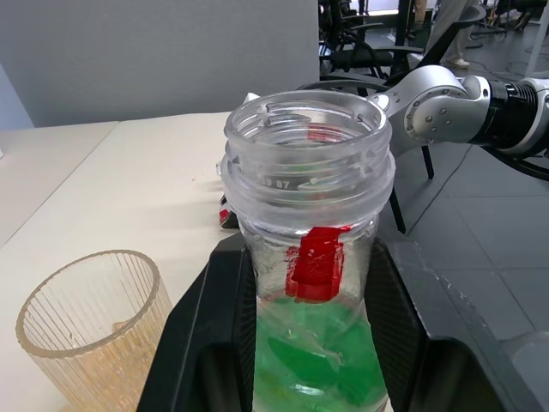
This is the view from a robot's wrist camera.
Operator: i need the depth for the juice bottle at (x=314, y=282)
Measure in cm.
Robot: It's roughly 7.3 centimetres from the lens.
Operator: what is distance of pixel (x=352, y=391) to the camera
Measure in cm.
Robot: Somewhere near 9.7 centimetres.
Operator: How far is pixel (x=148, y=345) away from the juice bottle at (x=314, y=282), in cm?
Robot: Close to 12.8 centimetres.
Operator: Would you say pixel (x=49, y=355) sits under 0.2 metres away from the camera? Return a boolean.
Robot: True
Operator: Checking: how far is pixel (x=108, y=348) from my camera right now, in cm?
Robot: Maybe 15.3 centimetres.
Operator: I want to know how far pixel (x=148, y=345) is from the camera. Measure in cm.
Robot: Depth: 16.6 centimetres.
